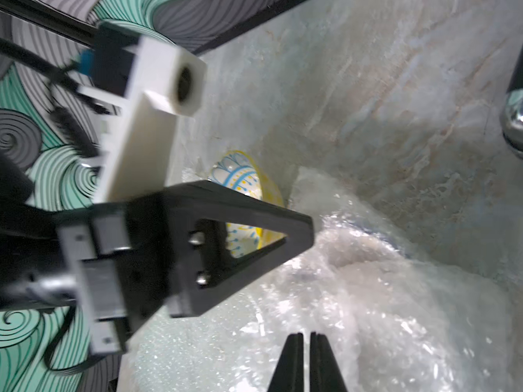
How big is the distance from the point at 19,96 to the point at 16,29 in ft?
0.354

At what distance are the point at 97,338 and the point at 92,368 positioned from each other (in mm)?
732

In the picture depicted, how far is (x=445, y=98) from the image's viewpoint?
0.162m

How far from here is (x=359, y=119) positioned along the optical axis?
0.214m

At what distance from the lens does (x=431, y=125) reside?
0.548 feet

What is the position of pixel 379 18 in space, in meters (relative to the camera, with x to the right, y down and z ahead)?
(0.102, -0.141, 0.213)

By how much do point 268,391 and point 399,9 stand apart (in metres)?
0.254

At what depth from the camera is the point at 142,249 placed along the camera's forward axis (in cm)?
13.0

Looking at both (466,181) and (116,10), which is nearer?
(466,181)

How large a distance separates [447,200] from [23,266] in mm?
249

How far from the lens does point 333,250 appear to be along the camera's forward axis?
142 millimetres

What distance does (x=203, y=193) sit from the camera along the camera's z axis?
0.146m

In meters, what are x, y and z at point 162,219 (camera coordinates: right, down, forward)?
(-0.048, 0.011, 0.140)

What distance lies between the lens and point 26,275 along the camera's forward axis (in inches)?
6.41

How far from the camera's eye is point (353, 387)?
0.114 meters

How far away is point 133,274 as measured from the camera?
0.415 ft

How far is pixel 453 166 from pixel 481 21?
3.55 inches

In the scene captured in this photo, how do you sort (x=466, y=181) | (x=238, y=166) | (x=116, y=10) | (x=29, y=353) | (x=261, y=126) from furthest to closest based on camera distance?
(x=29, y=353) → (x=116, y=10) → (x=261, y=126) → (x=238, y=166) → (x=466, y=181)

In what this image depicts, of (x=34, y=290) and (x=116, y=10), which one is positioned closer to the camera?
(x=34, y=290)

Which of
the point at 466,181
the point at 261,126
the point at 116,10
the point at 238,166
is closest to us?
the point at 466,181

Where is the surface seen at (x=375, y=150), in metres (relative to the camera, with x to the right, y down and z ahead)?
(0.091, -0.034, 0.198)

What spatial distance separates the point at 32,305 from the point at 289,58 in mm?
294
